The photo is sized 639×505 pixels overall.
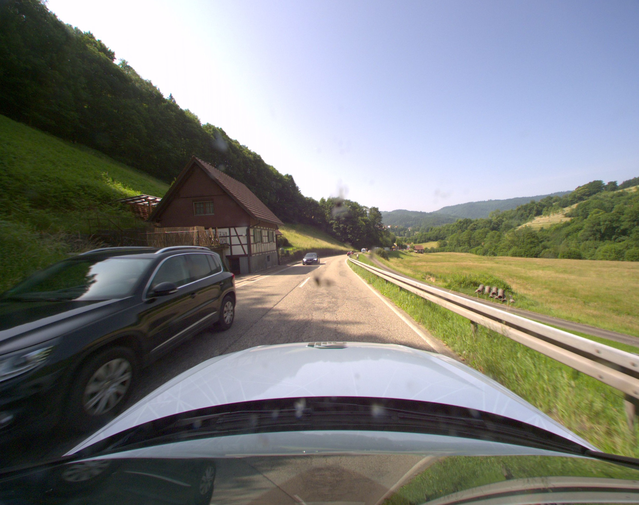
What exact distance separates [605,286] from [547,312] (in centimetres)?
2939

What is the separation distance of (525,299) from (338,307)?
143 ft

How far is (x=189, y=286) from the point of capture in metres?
3.63

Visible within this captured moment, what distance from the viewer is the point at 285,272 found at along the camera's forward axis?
61.1 ft

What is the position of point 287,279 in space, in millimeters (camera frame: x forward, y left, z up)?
(13721, 2112, -1584)

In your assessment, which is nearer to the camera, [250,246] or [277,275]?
[277,275]

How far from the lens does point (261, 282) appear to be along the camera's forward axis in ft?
39.8

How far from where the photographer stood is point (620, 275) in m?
58.8

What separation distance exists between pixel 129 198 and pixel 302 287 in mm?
16709

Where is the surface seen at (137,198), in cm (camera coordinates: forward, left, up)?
(1852, 1446, 404)

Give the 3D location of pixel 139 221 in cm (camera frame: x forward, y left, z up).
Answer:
(1819, 1404, 222)

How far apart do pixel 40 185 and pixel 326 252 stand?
2272 inches

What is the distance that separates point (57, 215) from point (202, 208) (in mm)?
7400

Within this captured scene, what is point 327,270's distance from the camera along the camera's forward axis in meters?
19.1

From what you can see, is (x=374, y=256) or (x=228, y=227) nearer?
(x=228, y=227)

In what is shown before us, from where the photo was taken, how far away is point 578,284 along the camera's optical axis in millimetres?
47787

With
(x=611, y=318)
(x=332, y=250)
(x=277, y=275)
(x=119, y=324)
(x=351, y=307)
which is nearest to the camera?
(x=119, y=324)

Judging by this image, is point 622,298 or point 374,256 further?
point 374,256

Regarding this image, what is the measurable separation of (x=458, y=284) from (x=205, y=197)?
41071mm

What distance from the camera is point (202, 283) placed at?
3.71m

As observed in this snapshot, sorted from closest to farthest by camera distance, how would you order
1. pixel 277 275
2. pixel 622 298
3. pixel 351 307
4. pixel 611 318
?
pixel 351 307
pixel 277 275
pixel 611 318
pixel 622 298

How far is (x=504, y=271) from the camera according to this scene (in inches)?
2831

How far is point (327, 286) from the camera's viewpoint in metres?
10.6
